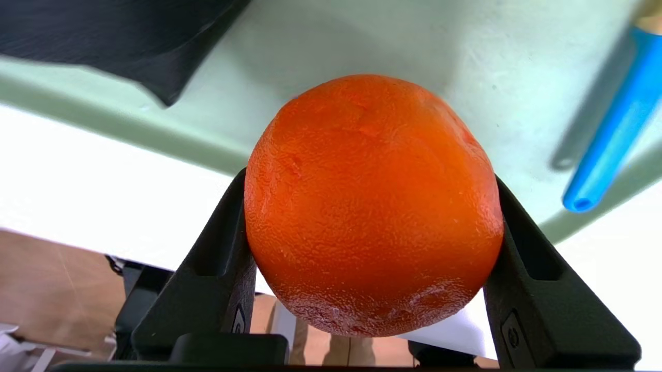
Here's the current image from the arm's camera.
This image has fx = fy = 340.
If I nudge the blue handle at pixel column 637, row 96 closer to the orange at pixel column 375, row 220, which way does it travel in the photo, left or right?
Left.
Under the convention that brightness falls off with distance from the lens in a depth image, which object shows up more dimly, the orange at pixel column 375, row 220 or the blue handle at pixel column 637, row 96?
The blue handle.
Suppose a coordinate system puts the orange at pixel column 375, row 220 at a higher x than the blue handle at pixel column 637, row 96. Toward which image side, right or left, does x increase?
Left.
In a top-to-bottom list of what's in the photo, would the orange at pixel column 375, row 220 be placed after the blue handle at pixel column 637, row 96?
Yes.
